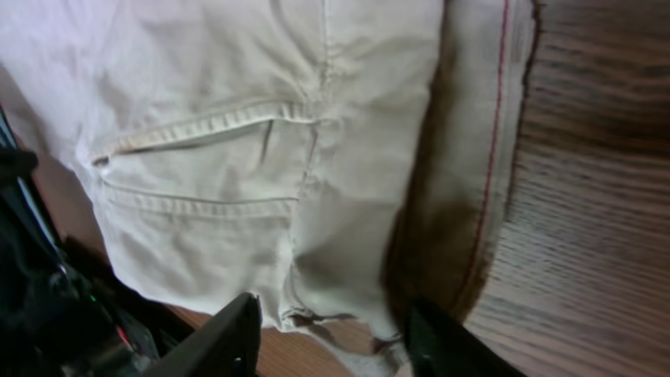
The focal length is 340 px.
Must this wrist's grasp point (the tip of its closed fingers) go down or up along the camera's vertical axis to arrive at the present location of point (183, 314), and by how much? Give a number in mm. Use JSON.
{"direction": "down", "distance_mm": 98}

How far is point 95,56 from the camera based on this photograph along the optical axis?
239 millimetres

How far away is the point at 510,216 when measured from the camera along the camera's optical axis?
0.423ft

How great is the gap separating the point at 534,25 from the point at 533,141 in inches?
1.44

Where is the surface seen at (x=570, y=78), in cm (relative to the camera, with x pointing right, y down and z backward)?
(7.3, -3.3, -10.3)

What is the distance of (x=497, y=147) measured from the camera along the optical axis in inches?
4.73

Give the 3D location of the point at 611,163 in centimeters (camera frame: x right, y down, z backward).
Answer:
(8.8, -0.7, -10.5)

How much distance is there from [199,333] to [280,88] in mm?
115

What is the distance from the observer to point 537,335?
14.1 cm

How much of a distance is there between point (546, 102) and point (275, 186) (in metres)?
0.122

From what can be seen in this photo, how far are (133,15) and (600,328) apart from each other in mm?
277

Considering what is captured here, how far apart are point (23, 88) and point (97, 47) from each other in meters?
0.199

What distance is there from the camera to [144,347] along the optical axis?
1.273ft

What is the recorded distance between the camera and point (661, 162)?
99mm

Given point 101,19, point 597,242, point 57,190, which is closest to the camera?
point 597,242

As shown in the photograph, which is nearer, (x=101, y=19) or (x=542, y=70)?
(x=542, y=70)

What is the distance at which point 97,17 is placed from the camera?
8.76 inches

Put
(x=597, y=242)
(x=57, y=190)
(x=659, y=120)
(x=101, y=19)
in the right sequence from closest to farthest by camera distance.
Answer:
(x=659, y=120)
(x=597, y=242)
(x=101, y=19)
(x=57, y=190)

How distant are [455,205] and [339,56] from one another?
7.5 cm

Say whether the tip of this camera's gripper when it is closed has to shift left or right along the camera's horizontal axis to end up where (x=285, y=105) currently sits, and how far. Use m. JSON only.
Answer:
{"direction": "left", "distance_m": 0.021}

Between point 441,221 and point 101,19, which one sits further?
point 101,19

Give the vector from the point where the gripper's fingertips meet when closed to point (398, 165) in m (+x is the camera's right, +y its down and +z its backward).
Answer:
(0.025, -0.043, -0.033)

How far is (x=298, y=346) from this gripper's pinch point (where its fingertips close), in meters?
0.177

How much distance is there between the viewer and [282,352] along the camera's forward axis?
0.267m

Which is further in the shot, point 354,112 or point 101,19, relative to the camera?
point 101,19

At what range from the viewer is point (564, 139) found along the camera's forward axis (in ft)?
0.360

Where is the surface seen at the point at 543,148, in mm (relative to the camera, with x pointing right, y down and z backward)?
(72, -13, -114)
